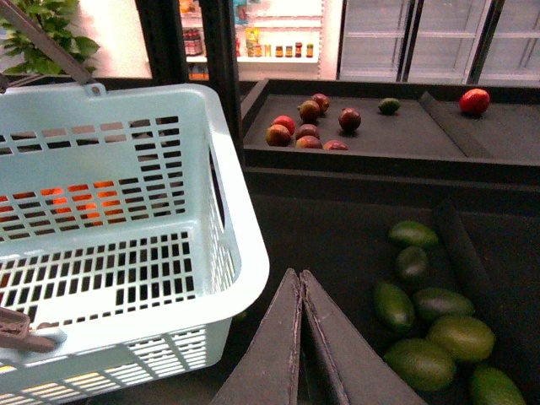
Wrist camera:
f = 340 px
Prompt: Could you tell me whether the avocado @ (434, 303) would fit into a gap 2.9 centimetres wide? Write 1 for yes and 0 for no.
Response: 0

